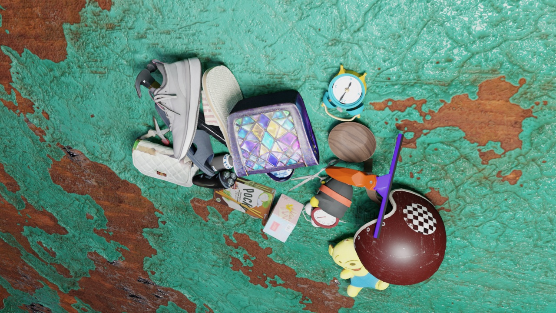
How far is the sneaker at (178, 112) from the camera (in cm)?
100.5
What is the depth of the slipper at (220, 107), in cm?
104.3
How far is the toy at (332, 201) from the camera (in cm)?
108.2
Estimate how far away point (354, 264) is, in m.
1.177
